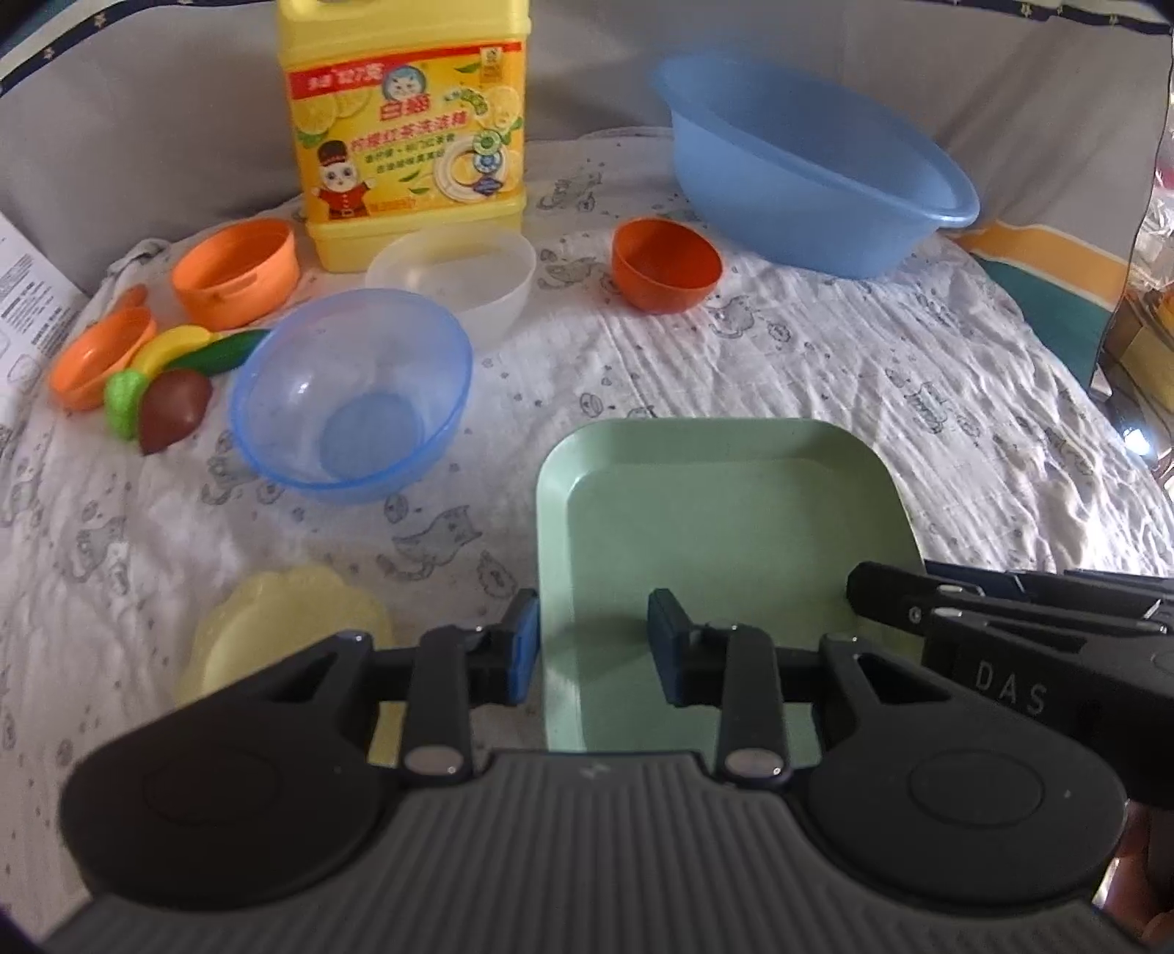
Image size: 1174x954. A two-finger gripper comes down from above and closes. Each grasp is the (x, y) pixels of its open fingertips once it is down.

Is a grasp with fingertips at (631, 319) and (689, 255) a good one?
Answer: No

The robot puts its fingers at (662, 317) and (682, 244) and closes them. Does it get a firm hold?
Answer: No

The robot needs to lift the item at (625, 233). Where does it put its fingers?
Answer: [[592, 272], [734, 299]]

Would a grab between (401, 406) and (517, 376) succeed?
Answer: Yes

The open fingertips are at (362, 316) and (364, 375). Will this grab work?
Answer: Yes

